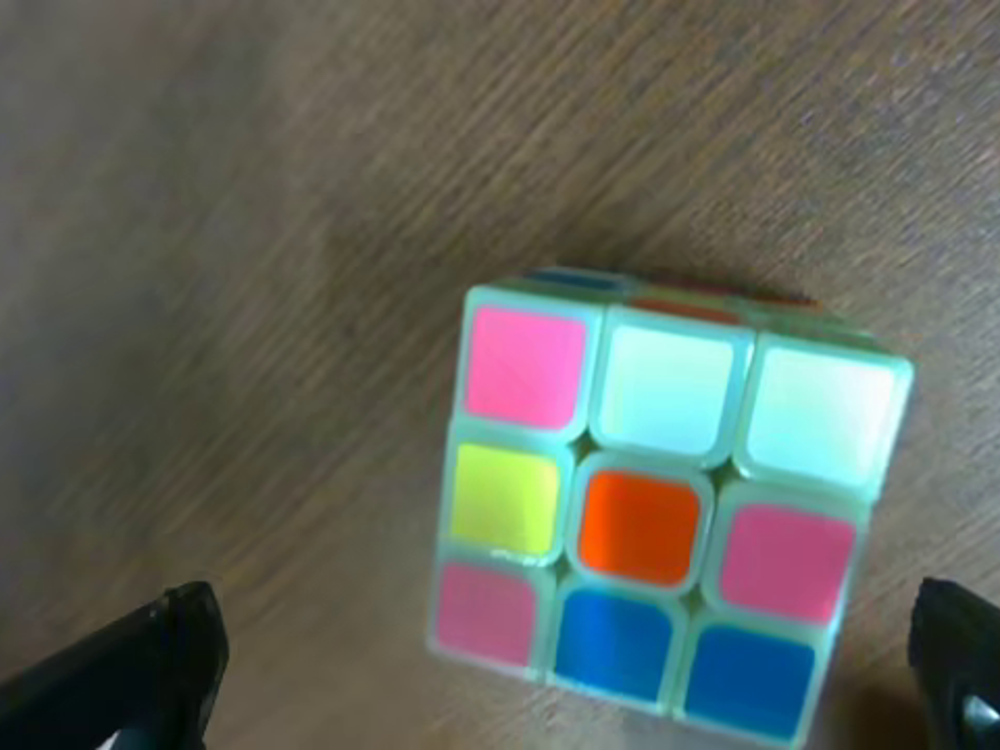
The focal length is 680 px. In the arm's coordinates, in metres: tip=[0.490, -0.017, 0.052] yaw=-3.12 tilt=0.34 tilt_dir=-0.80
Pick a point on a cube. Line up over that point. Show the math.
Cube: pixel (671, 530)
Going straight down, the gripper lands at: (549, 619)
Gap right in the picture ≈ 0.016 m
Gap up in the picture ≈ 0.016 m
Picture right, in the arm's axes = (cos(yaw), sin(yaw)) = (cos(-3.12), sin(-3.12)) = (-1.000, -0.022)
Picture up, in the arm's axes = (-sin(yaw), cos(yaw)) = (0.022, -1.000)
Move = gap right × picture right + gap up × picture up = 0.016 × (-1.000, -0.022) + 0.016 × (0.022, -1.000) = (-0.016, -0.016) m
Goal = tip + move = (0.490, -0.017) + (-0.016, -0.016) = (0.474, -0.033) m
Length of the move = √((-0.016)² + (-0.016)²) = 0.023 m
Lined up before moving (within 0.02 m)? 0.023 ≥ 0.02, so no
